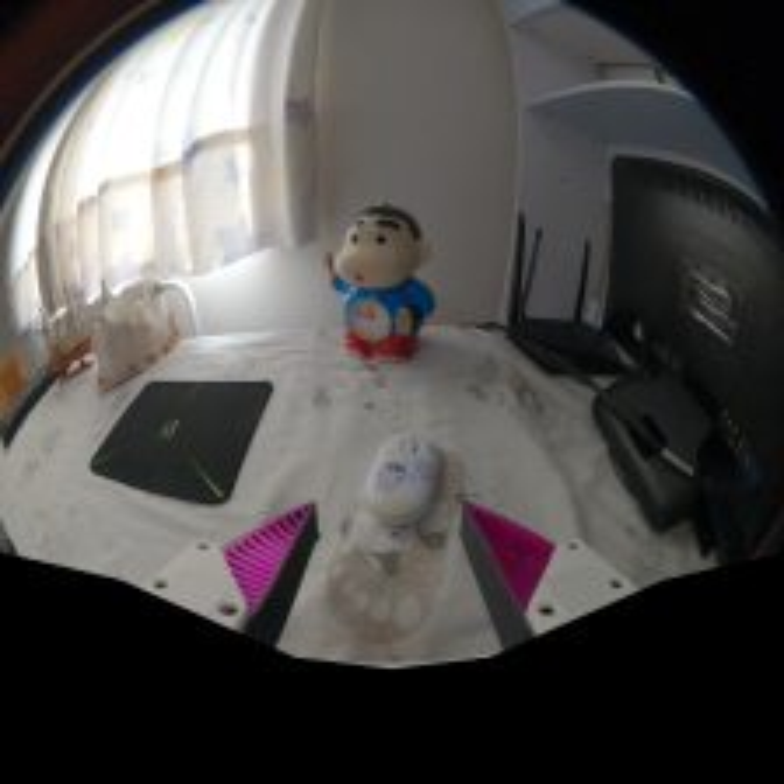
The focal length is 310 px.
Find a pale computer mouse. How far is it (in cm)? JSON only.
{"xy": [397, 495], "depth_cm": 24.4}
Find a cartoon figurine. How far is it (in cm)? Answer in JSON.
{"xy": [383, 281], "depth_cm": 36.9}
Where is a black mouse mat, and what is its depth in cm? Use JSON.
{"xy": [190, 439], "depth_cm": 30.7}
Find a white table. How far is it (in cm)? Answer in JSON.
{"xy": [351, 393], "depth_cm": 38.8}
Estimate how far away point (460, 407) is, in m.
0.37
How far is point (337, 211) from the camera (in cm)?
63.4
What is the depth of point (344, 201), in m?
0.62
